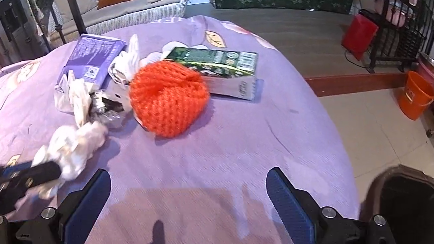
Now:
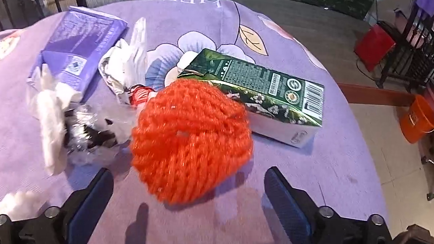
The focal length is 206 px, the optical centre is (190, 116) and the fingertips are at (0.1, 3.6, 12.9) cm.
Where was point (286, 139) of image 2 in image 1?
[237, 93]
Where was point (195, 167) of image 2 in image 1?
[169, 105]
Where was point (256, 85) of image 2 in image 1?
[206, 59]
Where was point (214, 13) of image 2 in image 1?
[187, 26]
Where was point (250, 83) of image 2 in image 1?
[202, 59]
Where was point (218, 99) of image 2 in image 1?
[180, 68]
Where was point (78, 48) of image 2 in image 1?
[92, 61]
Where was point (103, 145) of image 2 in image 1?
[114, 109]
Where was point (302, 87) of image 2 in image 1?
[238, 55]
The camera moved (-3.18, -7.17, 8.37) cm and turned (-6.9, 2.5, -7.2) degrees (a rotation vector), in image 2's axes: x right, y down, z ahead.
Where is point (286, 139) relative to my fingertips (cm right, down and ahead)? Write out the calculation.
In image 1: (237, 93)
Lens distortion: small
Without the rotation = (237, 93) rotated by (6.9, -2.5, 7.2) degrees = (233, 73)
Shift in y = 73 - 139 = -66 px
Pixels from centre = 73 - 116 = -43 px
Depth = (focal length · move down - pixels from centre · move ahead) / shift = (206 · (-7.17) - (-43) · 8.37) / (-66) = (-1477.02 - (-359.91)) / (-66) = -1117.11 / (-66) = 16.9 cm
Right of the camera ≈ 8.5 cm
Down from the camera ≈ 2.1 cm
Offset = (right, down, depth) - fingertips = (8.5, 2.1, 16.9) - (0.1, 3.6, 12.9) = (8.4, -1.5, 4.0) cm
Between the fingers? no
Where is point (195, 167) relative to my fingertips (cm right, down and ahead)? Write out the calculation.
In image 1: (169, 105)
Lens distortion: small
Without the rotation = (169, 105) rotated by (6.9, -2.5, 7.2) degrees = (163, 77)
Shift in y = 77 - 167 = -90 px
Pixels from centre = 77 - 116 = -39 px
Depth = (focal length · move down - pixels from centre · move ahead) / shift = (206 · (-7.17) - (-39) · 8.37) / (-90) = (-1477.02 - (-326.43)) / (-90) = -1150.59 / (-90) = 12.8 cm
Right of the camera = (x - centre x) · depth / focal length = (195 - 190) · 12.8 / 206 = 0.3 cm
Down from the camera = (y - centre y) · depth / focal length = (167 - 116) · 12.8 / 206 = 3.2 cm
Offset = (right, down, depth) - fingertips = (0.3, 3.2, 12.8) - (0.1, 3.6, 12.9) = (0.2, -0.4, -0.1) cm
Between the fingers? yes
